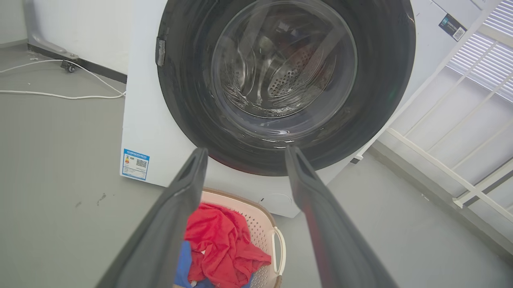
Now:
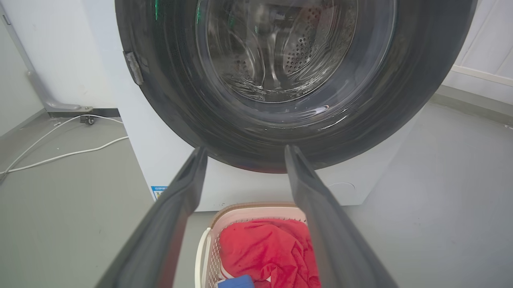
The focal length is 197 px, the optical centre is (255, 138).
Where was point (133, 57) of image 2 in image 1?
[164, 45]
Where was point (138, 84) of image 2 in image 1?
[158, 65]
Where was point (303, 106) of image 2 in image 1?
[274, 125]
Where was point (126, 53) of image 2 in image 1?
[160, 39]
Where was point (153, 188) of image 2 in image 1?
[125, 151]
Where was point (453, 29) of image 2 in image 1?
[381, 109]
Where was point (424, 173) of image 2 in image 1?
[349, 209]
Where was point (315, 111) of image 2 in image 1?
[280, 132]
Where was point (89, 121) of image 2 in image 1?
[70, 68]
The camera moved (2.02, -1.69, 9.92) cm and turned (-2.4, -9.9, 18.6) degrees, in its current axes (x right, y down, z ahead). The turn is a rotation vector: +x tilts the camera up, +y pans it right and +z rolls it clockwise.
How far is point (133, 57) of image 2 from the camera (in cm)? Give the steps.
Match in image 1: (164, 45)
Lens distortion: small
Corrected for the turn = (164, 45) rotated by (2.4, 9.9, -18.6) degrees = (177, 69)
Parallax in x = 177 - 133 = 44 px
Pixels from centre = 177 - 255 = -78 px
Depth = (focal length × move right - pixels from centre × move ahead) / parallax = (197 × 2.02 - (-78) × 9.92) / 44 = (397.94 - (-773.76)) / 44 = 1171.7 / 44 = 26.6 cm
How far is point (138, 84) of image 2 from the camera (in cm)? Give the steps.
Match in image 1: (158, 65)
Lens distortion: small
Corrected for the turn = (158, 65) rotated by (2.4, 9.9, -18.6) degrees = (178, 89)
Parallax in x = 178 - 138 = 40 px
Pixels from centre = 178 - 255 = -77 px
Depth = (focal length × move right - pixels from centre × move ahead) / parallax = (197 × 2.02 - (-77) × 9.92) / 40 = (397.94 - (-763.84)) / 40 = 1161.78 / 40 = 29.0 cm
